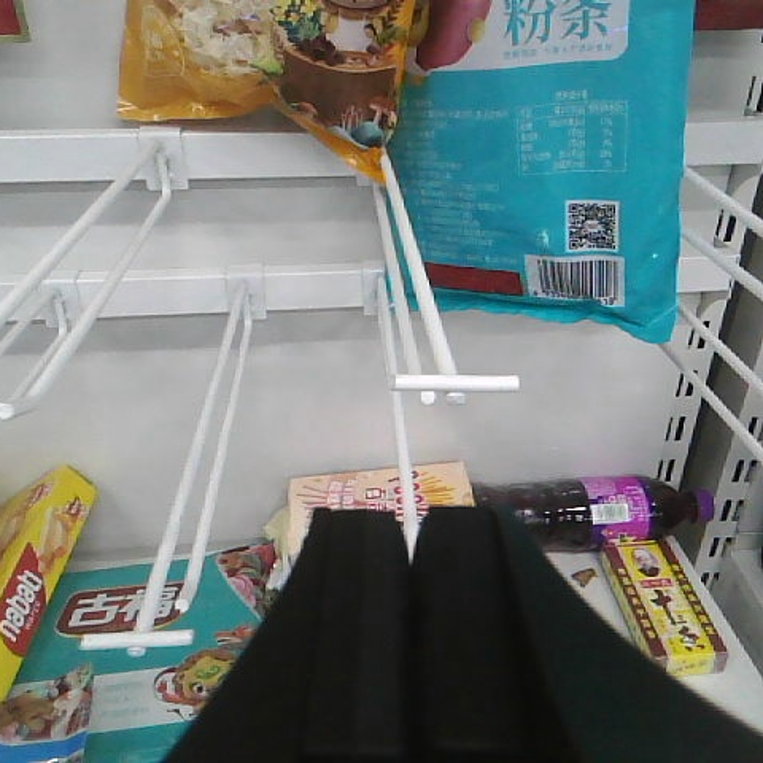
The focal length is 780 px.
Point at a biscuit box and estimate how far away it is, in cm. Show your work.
Position in the image: (668, 620)
Edge pixels: (624, 542), (696, 673)
Size in pixels = √((696 - 624)² + (673 - 542)²) = 149 px
True size ≈ 12.0 cm
Depth = focal length × true size / size in pixels = 780 × 12.0 / 149 = 62.8 cm
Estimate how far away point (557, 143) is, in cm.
41.9
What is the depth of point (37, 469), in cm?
63.6
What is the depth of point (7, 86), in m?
0.480
